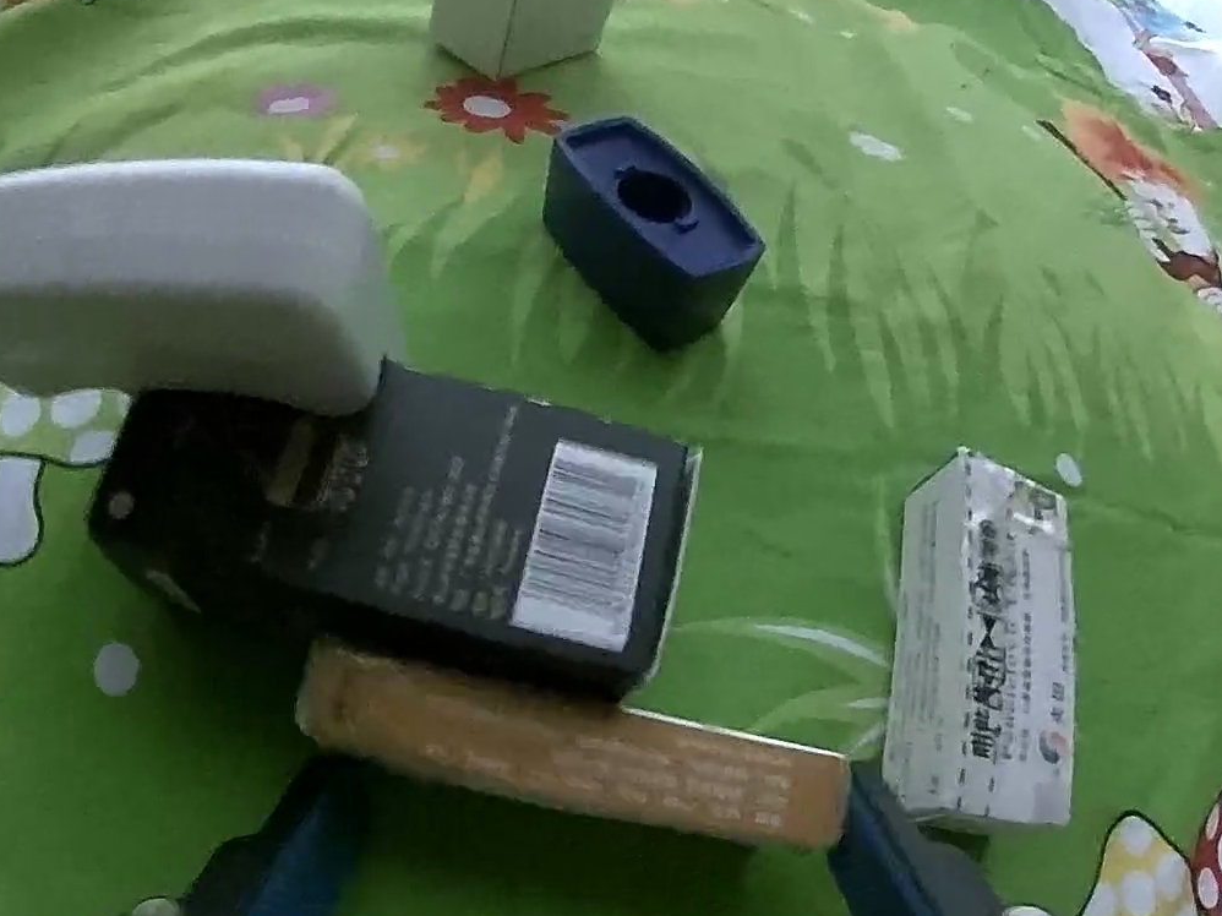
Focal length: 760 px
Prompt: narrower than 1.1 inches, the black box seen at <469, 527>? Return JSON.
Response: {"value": false}

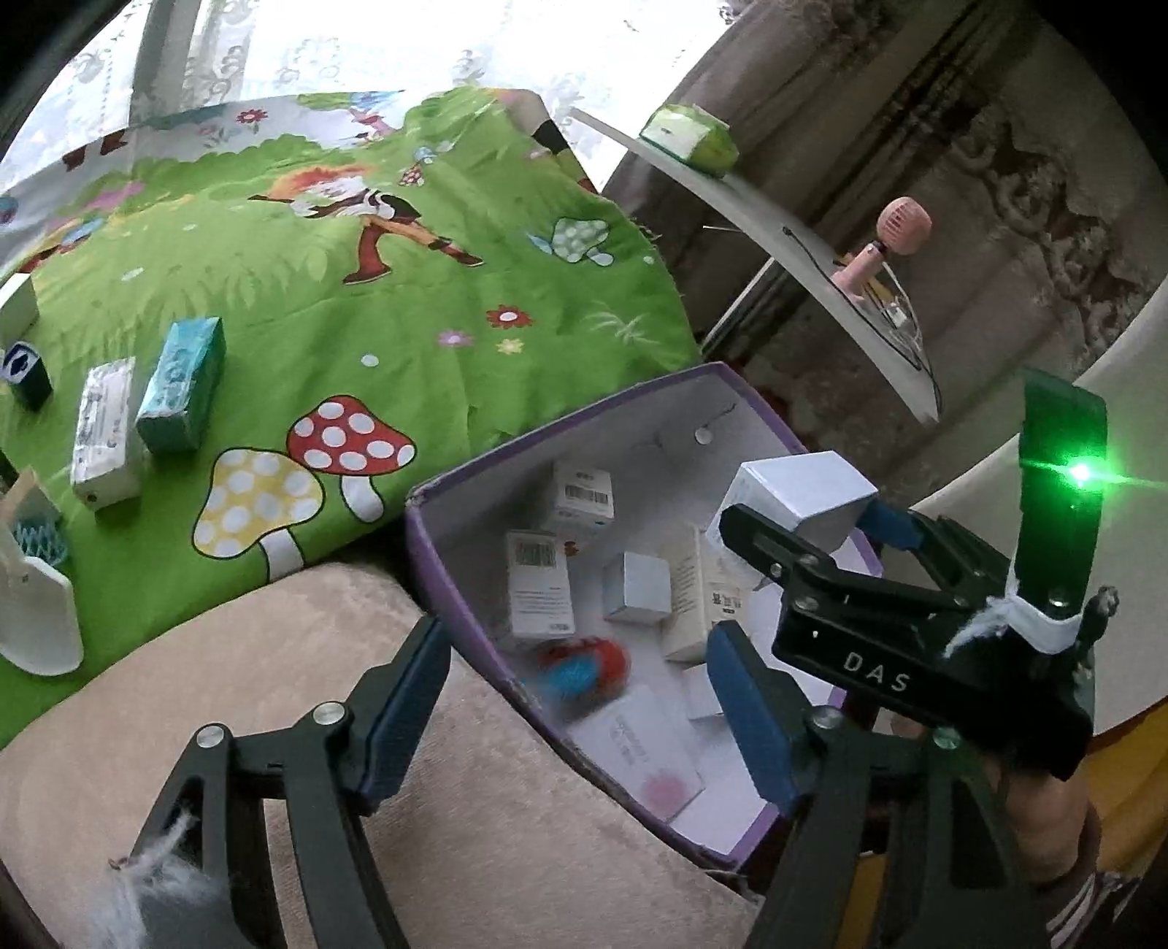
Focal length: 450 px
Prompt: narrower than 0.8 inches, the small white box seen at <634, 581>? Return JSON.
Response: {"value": false}

